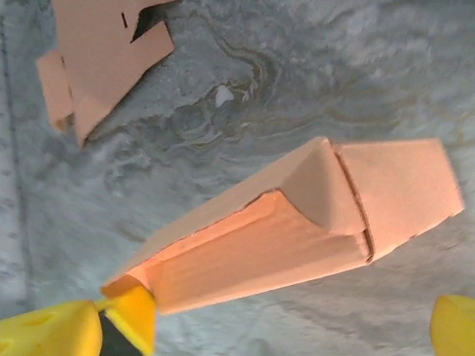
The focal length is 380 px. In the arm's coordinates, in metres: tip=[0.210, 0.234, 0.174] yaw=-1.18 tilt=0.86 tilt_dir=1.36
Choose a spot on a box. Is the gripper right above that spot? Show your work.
Box: pixel (270, 251)
Going straight down, the gripper lands at: (466, 234)
Gap right in the image ≈ -0.043 m
Gap up in the image ≈ 0.004 m
Image right, in the arm's axes = (cos(yaw), sin(yaw)) = (cos(-1.18), sin(-1.18)) = (0.381, -0.925)
Image up, in the arm's axes = (-sin(yaw), cos(yaw)) = (0.925, 0.381)
Move = gap right × image right + gap up × image up = -0.043 × (0.381, -0.925) + 0.004 × (0.925, 0.381) = (-0.013, 0.041) m
Goal = tip + move = (0.210, 0.234) + (-0.013, 0.041) = (0.197, 0.275) m
Length of the move = √((-0.013)² + 0.041²) = 0.043 m
Lined up (within 0.02 m)? 0.043 ≥ 0.02, so no
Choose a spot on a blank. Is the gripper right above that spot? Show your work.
Blank: pixel (105, 17)
Going straight down, the gripper lands at: (466, 234)
Gap right in the image ≈ -0.354 m
Gap up in the image ≈ 0.216 m
Image right, in the arm's axes = (cos(yaw), sin(yaw)) = (cos(-1.18), sin(-1.18)) = (0.381, -0.925)
Image up, in the arm's axes = (-sin(yaw), cos(yaw)) = (0.925, 0.381)
Move = gap right × image right + gap up × image up = -0.354 × (0.381, -0.925) + 0.216 × (0.925, 0.381) = (0.065, 0.410) m
Goal = tip + move = (0.210, 0.234) + (0.065, 0.410) = (0.275, 0.644) m
Length of the move = √(0.065² + 0.410²) = 0.415 m
Lined up (within 0.02 m)? 0.415 ≥ 0.02, so no
